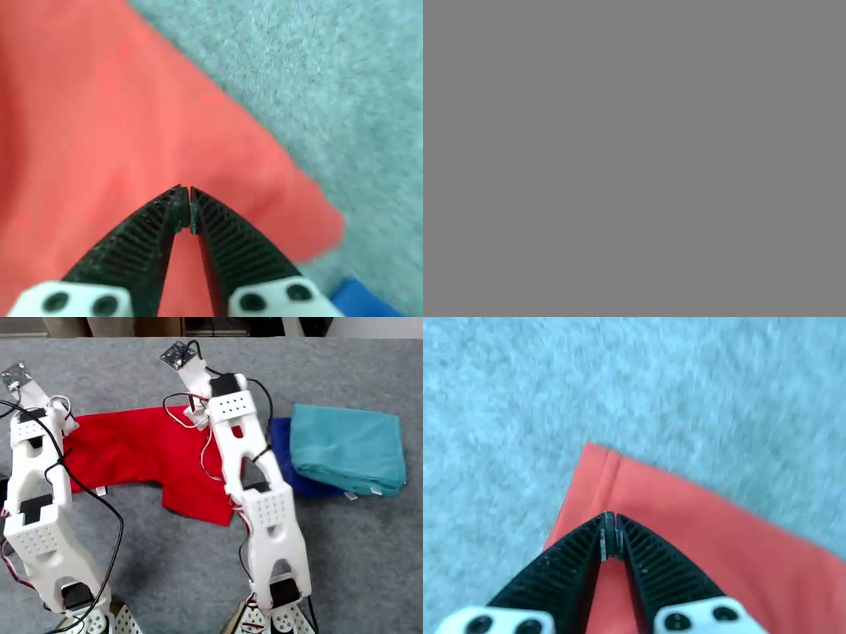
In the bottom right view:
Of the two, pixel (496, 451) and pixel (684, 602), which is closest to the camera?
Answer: Pixel (684, 602).
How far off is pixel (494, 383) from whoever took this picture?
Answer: About 14.7cm.
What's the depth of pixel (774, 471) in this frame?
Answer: About 16.2cm.
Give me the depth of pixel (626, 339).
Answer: About 15.5cm.
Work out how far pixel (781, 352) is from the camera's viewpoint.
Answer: About 16.7cm.
